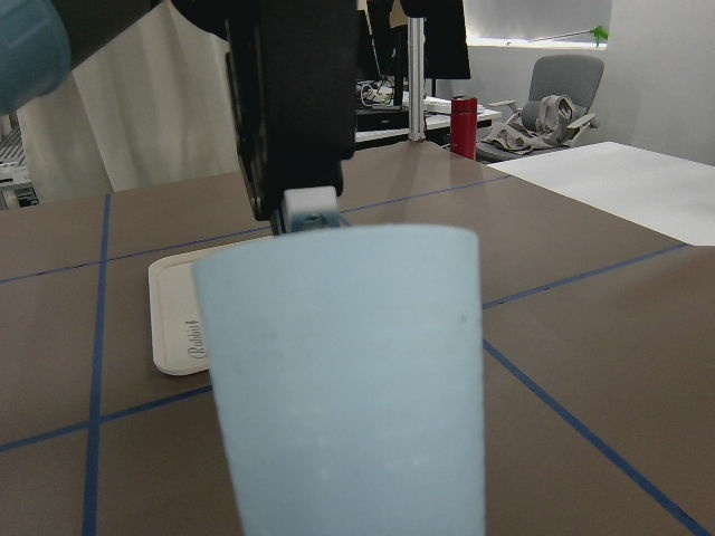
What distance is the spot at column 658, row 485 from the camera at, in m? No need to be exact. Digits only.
0.39
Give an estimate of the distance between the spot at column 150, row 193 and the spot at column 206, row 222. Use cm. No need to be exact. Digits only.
27
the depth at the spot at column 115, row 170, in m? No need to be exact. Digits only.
1.66
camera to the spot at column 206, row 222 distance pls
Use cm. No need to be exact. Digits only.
96
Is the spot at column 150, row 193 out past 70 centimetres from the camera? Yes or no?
Yes
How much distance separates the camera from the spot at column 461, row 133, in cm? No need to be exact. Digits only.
129
